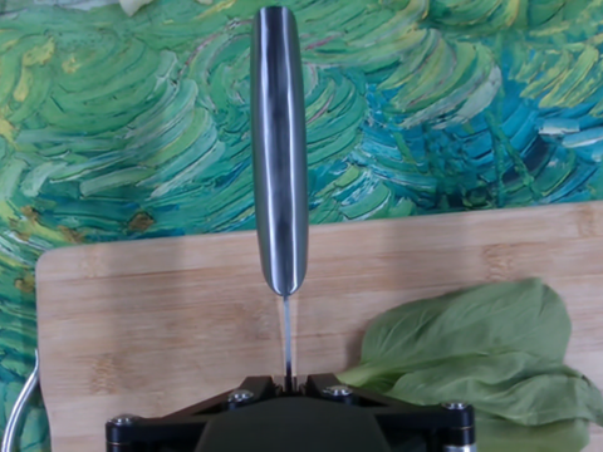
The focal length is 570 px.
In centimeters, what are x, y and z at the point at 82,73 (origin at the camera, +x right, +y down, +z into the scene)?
(-12.2, -8.5, 31.7)

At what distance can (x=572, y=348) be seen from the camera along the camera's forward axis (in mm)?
285

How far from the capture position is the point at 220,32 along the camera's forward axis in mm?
321

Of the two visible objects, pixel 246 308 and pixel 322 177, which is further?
pixel 322 177

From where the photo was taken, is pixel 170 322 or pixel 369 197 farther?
pixel 369 197

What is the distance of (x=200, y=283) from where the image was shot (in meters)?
0.286

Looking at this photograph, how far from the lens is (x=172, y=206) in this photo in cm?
30.8

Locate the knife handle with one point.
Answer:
(278, 139)

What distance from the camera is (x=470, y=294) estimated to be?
278mm

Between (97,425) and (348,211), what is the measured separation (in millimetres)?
167

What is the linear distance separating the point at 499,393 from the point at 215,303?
14.3 centimetres

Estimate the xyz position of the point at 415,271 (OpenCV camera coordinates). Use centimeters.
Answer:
(5.8, 2.3, 28.9)

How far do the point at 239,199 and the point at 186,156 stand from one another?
0.124 ft

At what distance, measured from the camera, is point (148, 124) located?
1.028 feet

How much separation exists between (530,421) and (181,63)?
25.8 cm

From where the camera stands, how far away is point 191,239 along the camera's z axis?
290 mm

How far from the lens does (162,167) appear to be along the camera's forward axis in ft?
1.018
